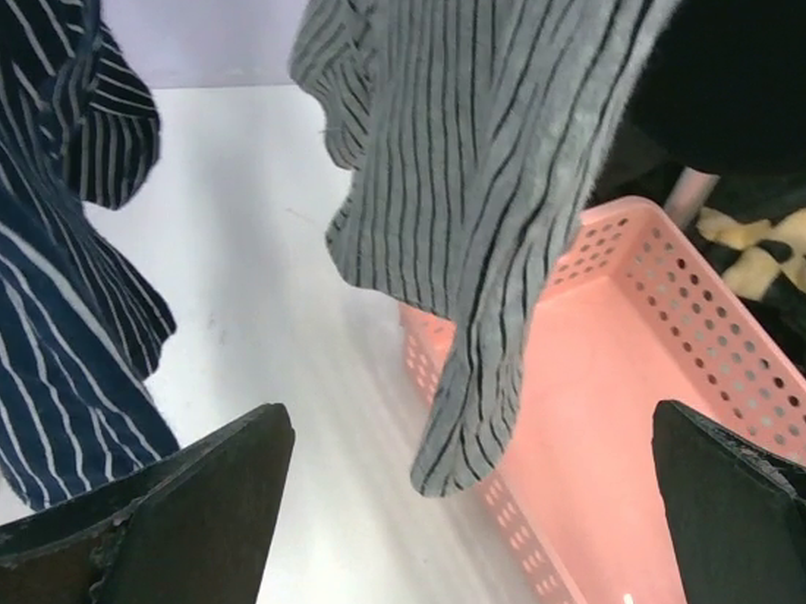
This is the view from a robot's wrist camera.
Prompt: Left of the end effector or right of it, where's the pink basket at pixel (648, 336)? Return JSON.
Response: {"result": "right"}

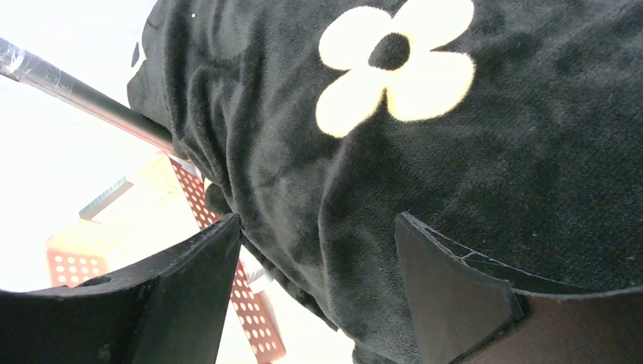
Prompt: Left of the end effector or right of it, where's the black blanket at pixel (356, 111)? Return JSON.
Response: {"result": "right"}

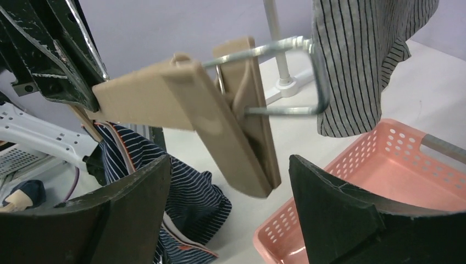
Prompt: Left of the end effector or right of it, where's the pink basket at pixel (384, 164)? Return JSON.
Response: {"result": "right"}

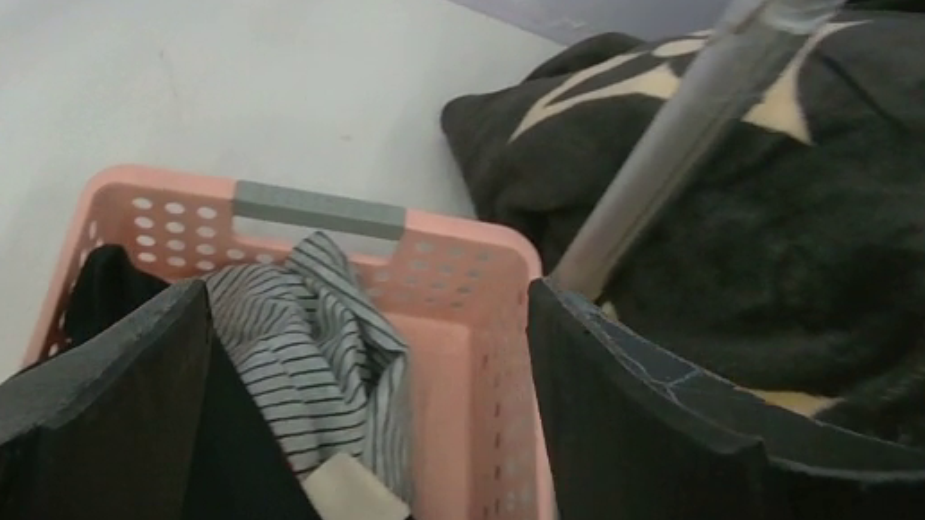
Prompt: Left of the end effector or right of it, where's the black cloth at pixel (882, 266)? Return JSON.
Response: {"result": "right"}

